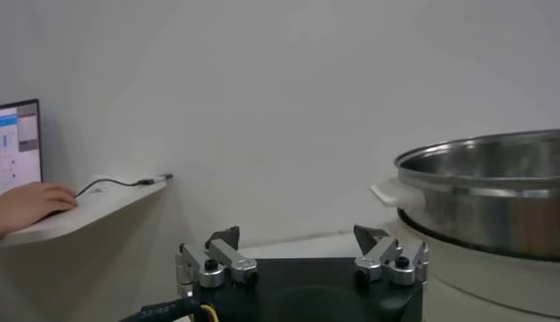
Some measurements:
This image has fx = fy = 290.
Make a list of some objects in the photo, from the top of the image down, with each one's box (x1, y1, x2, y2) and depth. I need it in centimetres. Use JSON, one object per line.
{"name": "laptop", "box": [0, 100, 42, 193], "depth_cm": 71.2}
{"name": "stainless steel pot", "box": [372, 130, 560, 262], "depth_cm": 25.0}
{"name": "black usb cable", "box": [74, 173, 173, 198], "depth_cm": 71.4}
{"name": "white electric cooker", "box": [241, 219, 560, 322], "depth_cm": 29.3}

